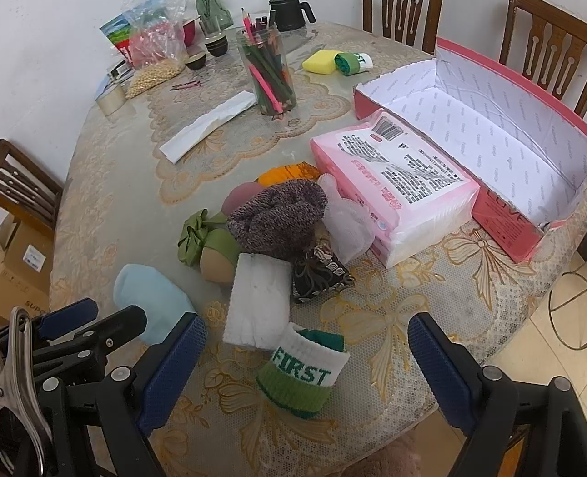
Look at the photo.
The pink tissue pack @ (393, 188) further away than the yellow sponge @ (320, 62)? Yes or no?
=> No
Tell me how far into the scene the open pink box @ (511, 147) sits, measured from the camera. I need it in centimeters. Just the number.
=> 26.2
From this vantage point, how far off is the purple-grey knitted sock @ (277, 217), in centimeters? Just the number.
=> 20.3
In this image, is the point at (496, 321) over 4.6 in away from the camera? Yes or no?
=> Yes
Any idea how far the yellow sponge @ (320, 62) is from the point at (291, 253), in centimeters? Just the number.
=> 37.9
